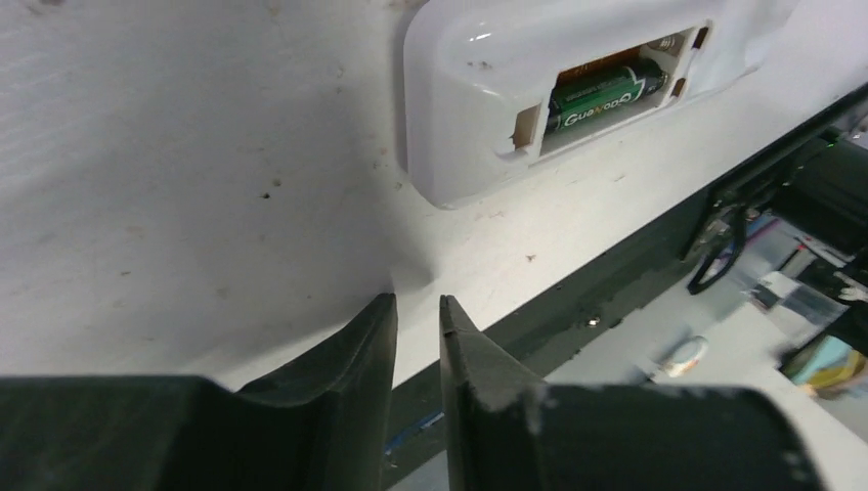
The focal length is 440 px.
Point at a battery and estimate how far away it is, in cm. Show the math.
Location: (619, 86)
Endpoints: (594, 73), (609, 109)
Apparent size = sqrt((609 - 594)^2 + (109 - 73)^2) = 39 px
Physical size ≈ 1.0 cm
Depth = focal length * physical size / apparent size = 440 * 1.0 / 39 = 11.3 cm
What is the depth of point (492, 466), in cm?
3.7
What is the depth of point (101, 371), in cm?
10.5
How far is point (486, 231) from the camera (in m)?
0.157
